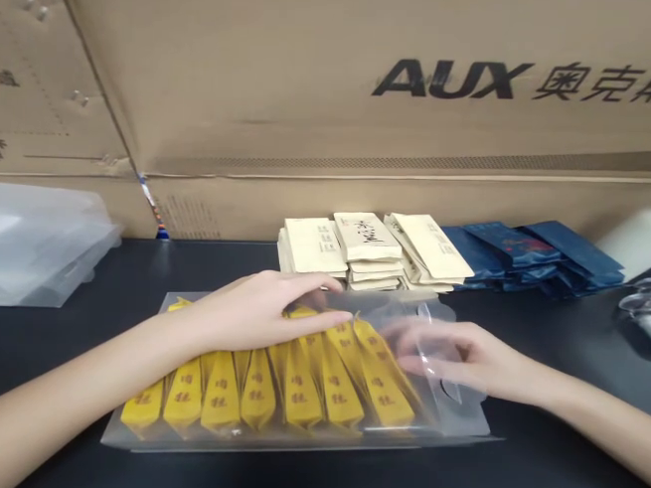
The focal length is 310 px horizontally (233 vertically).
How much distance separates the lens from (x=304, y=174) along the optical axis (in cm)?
36.6

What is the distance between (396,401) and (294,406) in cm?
7.1

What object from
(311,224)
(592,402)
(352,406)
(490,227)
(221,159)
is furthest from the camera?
(490,227)

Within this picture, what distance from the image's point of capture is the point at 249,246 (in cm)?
47.2

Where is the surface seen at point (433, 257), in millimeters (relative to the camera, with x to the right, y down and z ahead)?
(115, 20, 349)

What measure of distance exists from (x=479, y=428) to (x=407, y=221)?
0.874 feet

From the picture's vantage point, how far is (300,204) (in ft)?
1.336

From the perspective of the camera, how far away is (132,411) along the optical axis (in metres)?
0.185

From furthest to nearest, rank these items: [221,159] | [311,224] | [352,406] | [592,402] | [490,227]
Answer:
[490,227] > [311,224] > [221,159] > [592,402] > [352,406]

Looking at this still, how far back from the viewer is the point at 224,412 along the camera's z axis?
0.191 meters

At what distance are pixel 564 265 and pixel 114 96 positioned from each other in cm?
51.3

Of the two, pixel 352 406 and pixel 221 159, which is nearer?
pixel 352 406

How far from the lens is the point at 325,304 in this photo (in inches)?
11.85

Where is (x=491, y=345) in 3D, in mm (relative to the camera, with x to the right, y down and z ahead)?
(130, 107, 252)

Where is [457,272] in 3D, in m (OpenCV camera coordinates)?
(0.139, 0.041, 0.343)

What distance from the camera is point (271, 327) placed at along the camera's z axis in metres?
0.223

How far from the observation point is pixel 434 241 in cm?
36.9

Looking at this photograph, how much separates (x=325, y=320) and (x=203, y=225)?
26.5 cm

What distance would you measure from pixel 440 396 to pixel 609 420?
11.7cm

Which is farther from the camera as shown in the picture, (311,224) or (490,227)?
(490,227)

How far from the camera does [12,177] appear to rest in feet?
1.083

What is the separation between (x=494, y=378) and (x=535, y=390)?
1.16 inches

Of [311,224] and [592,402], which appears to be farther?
[311,224]
